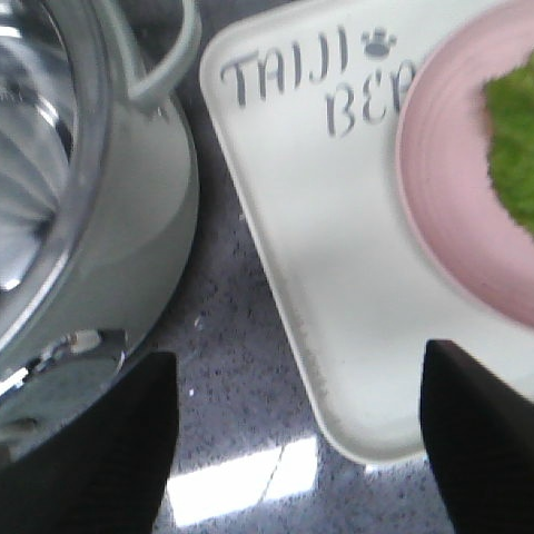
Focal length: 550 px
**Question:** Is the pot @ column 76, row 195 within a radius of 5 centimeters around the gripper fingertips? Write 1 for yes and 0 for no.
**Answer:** 0

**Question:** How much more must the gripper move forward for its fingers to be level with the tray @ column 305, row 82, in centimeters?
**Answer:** 24.1

